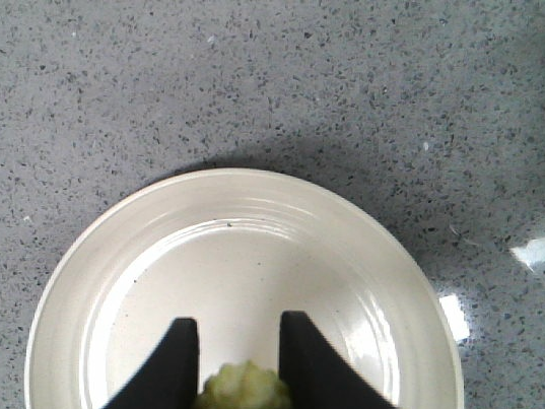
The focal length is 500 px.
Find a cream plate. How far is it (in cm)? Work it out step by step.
Location: (223, 248)
Edge pixels: (37, 312), (439, 304)
Span in the image = √((439 − 37)² + (312 − 304)²) = 402 px
Real span ≈ 18.6 cm
Distance = focal length × real span ÷ span in the image = 500 × 18.6 ÷ 402 = 23.1 cm
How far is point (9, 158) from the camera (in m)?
0.281
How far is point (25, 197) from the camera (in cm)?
27.8
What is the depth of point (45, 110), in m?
0.278
